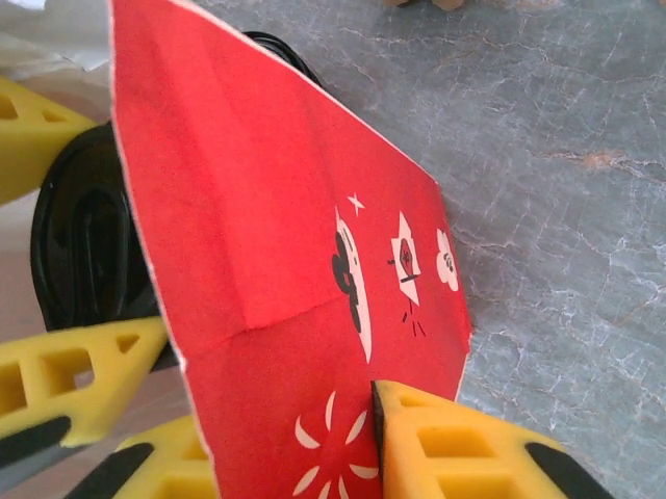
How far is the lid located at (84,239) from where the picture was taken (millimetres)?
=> 130mm
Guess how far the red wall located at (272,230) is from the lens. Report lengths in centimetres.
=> 7.5cm
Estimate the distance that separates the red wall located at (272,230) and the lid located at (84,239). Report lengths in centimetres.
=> 8.9cm
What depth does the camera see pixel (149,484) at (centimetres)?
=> 5.5cm
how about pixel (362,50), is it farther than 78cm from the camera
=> no
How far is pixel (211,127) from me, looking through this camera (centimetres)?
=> 6.5cm
